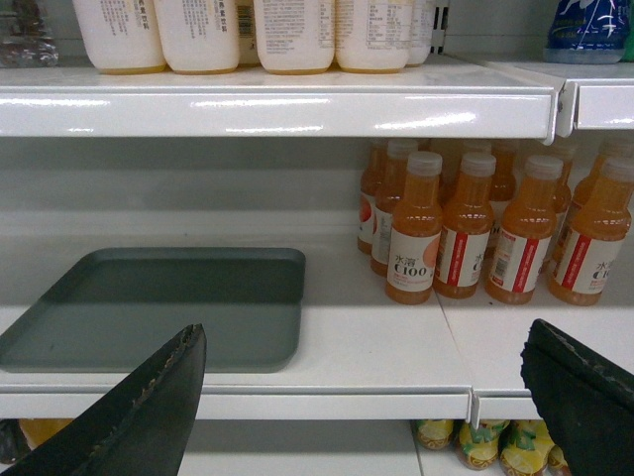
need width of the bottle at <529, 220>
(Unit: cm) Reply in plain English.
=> The bottle at <529, 220> measures 5.9 cm across.
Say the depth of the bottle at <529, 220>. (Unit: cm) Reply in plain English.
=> Relative to the camera, the bottle at <529, 220> sits at a depth of 48.3 cm.
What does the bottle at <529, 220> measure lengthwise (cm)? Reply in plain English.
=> Taking its longest dimension, the bottle at <529, 220> measures about 19.5 cm.
